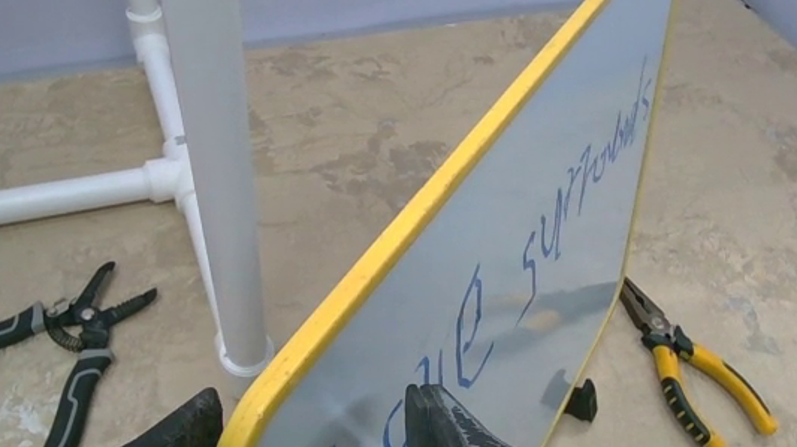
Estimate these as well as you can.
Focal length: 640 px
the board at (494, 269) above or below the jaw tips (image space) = Above
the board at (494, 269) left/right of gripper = Right
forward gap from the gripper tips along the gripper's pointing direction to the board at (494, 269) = 7.2 cm
